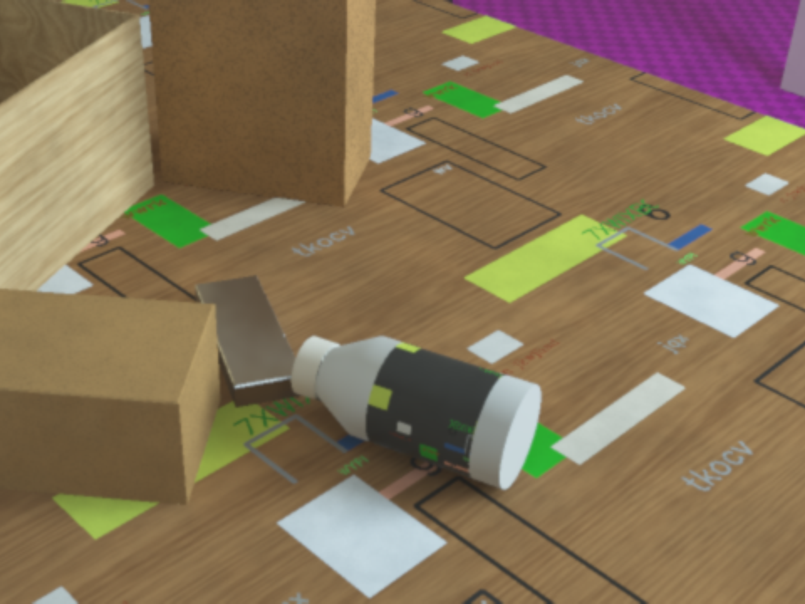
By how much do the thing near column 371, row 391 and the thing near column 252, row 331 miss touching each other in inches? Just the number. 0.2
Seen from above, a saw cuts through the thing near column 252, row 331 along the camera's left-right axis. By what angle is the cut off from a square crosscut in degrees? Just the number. 21
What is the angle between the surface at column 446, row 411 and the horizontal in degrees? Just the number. 49
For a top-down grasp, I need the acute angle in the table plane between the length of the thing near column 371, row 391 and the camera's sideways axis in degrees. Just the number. 26
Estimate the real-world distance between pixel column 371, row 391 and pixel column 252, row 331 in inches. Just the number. 4.3
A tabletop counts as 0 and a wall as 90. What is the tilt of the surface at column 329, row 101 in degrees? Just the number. 90
